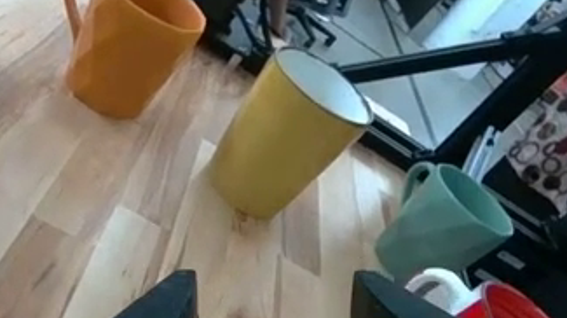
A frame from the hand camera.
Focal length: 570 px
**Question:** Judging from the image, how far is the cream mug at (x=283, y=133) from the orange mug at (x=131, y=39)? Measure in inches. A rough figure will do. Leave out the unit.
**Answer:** 5

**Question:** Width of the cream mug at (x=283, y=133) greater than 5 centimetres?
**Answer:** Yes.

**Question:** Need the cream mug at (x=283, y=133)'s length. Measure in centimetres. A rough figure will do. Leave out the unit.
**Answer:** 14

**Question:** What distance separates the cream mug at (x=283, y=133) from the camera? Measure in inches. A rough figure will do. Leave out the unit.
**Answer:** 17

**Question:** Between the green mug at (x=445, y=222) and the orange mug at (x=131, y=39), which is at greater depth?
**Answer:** green mug

